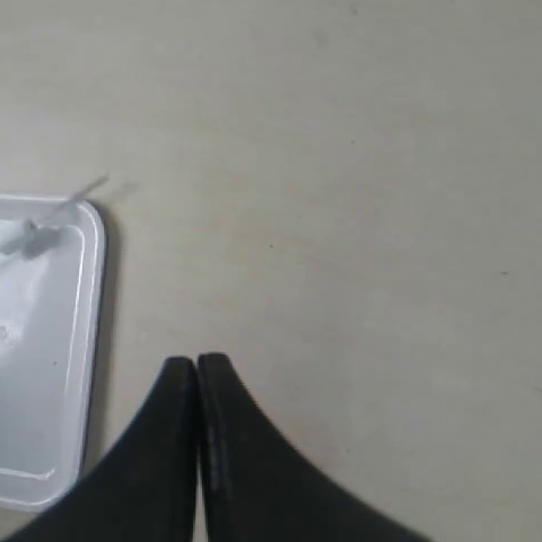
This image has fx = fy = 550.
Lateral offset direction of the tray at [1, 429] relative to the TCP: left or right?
Left
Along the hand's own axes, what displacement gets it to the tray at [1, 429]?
Left 120 mm; down 160 mm; forward 195 mm
